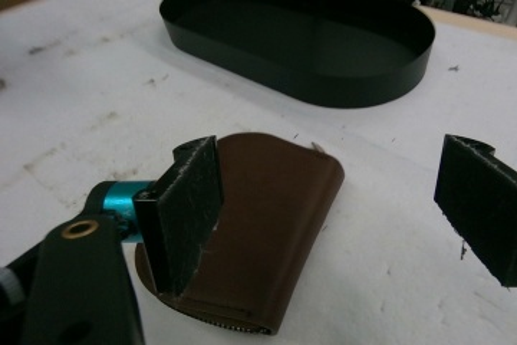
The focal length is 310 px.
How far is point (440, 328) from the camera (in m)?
0.15
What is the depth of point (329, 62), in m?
0.29
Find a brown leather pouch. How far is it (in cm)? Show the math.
Pixel: (282, 177)
Edges: (195, 316), (273, 137)
Size in pixels = √((273 − 195)² + (316 − 137)²) = 195 px
Real size ≈ 10.4 cm
Depth = focal length × real size ÷ size in pixels = 310 × 10.4 ÷ 195 = 16.5 cm
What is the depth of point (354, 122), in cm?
24.0
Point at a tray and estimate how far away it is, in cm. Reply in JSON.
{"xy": [336, 52], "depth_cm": 30.2}
